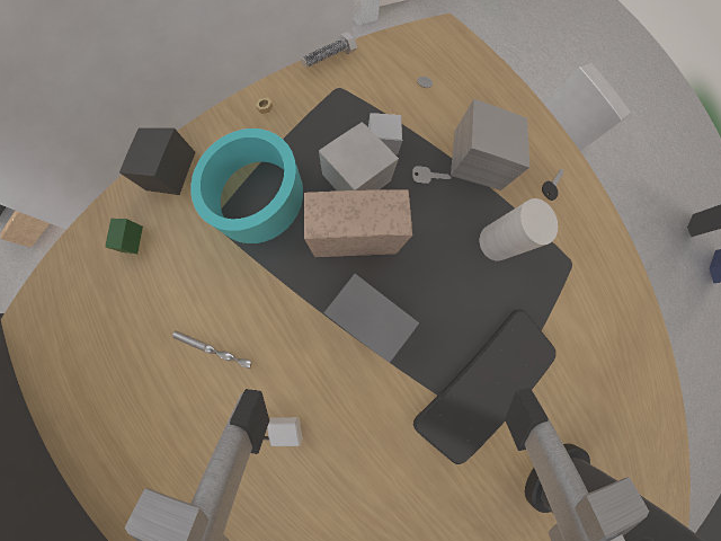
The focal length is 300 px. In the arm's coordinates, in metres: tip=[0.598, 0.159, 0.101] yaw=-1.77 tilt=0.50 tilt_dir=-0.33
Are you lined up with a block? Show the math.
Block: at (371, 318)
Going straight down, the gripper lands at: (366, 357)
Gap right in the image ≈ 0.001 m
Gap up in the image ≈ 0.036 m
Image right, in the arm's axes = (cos(yaw), sin(yaw)) = (cos(-1.77), sin(-1.77)) = (-0.198, -0.980)
Image up, in the arm's axes = (-sin(yaw), cos(yaw)) = (0.980, -0.198)
Move = gap right × image right + gap up × image up = 0.001 × (-0.198, -0.980) + 0.036 × (0.980, -0.198) = (0.035, -0.008) m
Goal = tip + move = (0.598, 0.159) + (0.035, -0.008) = (0.633, 0.151) m
Length of the move = √(0.035² + (-0.008)²) = 0.036 m
Lined up (within 0.02 m)? 0.036 ≥ 0.02, so no
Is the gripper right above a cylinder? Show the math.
Cylinder: at (519, 230)
Going straight down, the gripper lands at: (366, 357)
Gap right in the image ≈ 0.112 m
Gap up in the image ≈ 0.102 m
Image right, in the arm's axes = (cos(yaw), sin(yaw)) = (cos(-1.77), sin(-1.77)) = (-0.198, -0.980)
Image up, in the arm's axes = (-sin(yaw), cos(yaw)) = (0.980, -0.198)
Move = gap right × image right + gap up × image up = 0.112 × (-0.198, -0.980) + 0.102 × (0.980, -0.198) = (0.078, -0.130) m
Goal = tip + move = (0.598, 0.159) + (0.078, -0.130) = (0.676, 0.029) m
Length of the move = √(0.078² + (-0.130)²) = 0.152 m
Lined up (within 0.02 m)? 0.152 ≥ 0.02, so no
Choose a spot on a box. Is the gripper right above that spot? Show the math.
Box: at (357, 222)
Going straight down, the gripper lands at: (366, 357)
Gap right in the image ≈ -0.012 m
Gap up in the image ≈ 0.101 m
Image right, in the arm's axes = (cos(yaw), sin(yaw)) = (cos(-1.77), sin(-1.77)) = (-0.198, -0.980)
Image up, in the arm's axes = (-sin(yaw), cos(yaw)) = (0.980, -0.198)
Move = gap right × image right + gap up × image up = -0.012 × (-0.198, -0.980) + 0.101 × (0.980, -0.198) = (0.101, -0.008) m
Goal = tip + move = (0.598, 0.159) + (0.101, -0.008) = (0.699, 0.151) m
Length of the move = √(0.101² + (-0.008)²) = 0.101 m
Lined up (within 0.02 m)? 0.101 ≥ 0.02, so no
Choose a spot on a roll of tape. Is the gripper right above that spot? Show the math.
Roll of tape: at (234, 159)
Going straight down, the gripper lands at: (366, 357)
Gap right in the image ≈ -0.131 m
Gap up in the image ≈ 0.179 m
Image right, in the arm's axes = (cos(yaw), sin(yaw)) = (cos(-1.77), sin(-1.77)) = (-0.198, -0.980)
Image up, in the arm's axes = (-sin(yaw), cos(yaw)) = (0.980, -0.198)
Move = gap right × image right + gap up × image up = -0.131 × (-0.198, -0.980) + 0.179 × (0.980, -0.198) = (0.201, 0.093) m
Goal = tip + move = (0.598, 0.159) + (0.201, 0.093) = (0.799, 0.252) m
Length of the move = √(0.201² + 0.093²) = 0.221 m
Lined up (within 0.02 m)? 0.221 ≥ 0.02, so no
